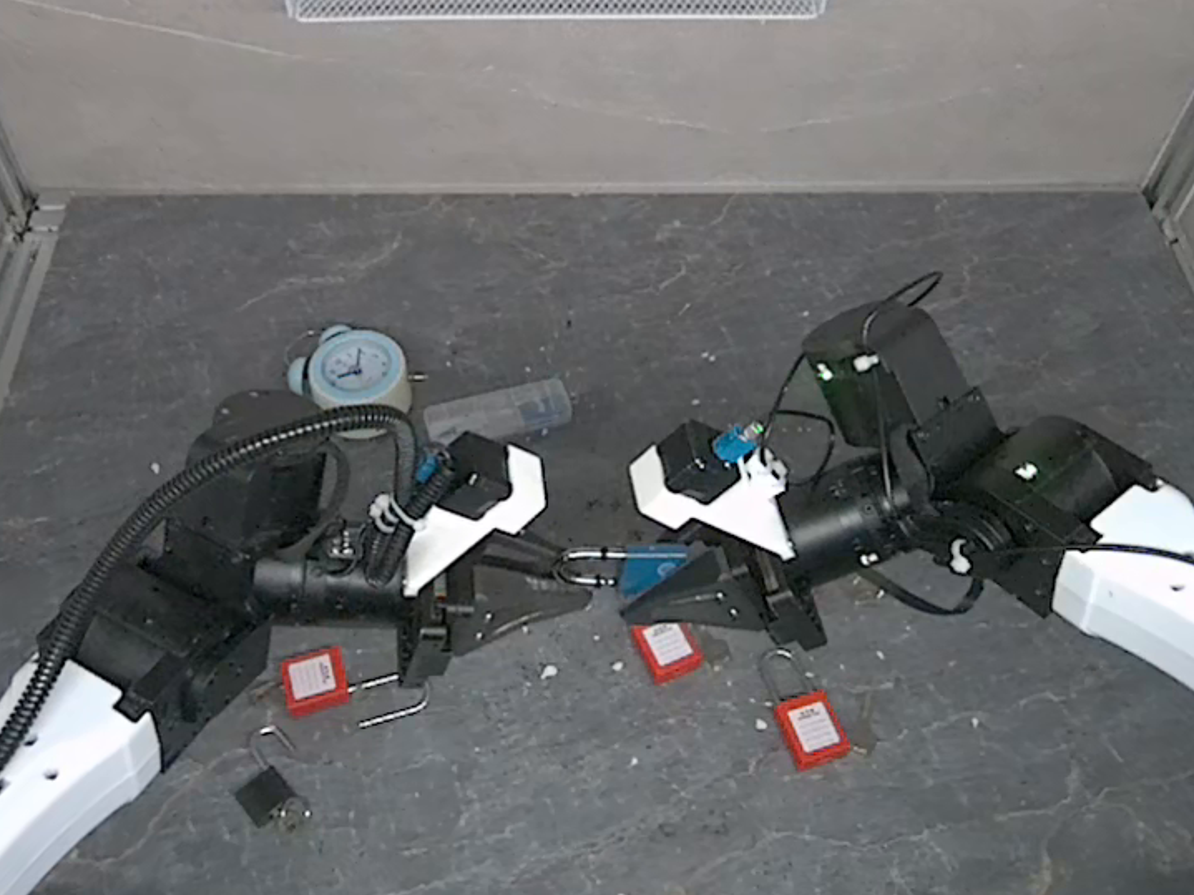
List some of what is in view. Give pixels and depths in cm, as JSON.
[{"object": "small black padlock", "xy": [269, 799], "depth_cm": 85.2}, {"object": "red padlock right outer", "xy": [814, 733], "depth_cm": 87.1}, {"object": "red padlock long shackle", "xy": [313, 683], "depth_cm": 89.2}]
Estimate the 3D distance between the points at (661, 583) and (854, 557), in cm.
10.4
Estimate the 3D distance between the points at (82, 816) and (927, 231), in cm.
95.2
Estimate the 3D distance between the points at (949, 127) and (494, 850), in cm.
78.8
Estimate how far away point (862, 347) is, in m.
0.604
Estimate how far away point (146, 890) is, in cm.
82.0
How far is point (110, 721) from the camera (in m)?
0.509
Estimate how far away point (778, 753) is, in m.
0.876
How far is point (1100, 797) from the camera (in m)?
0.861
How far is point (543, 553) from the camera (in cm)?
66.5
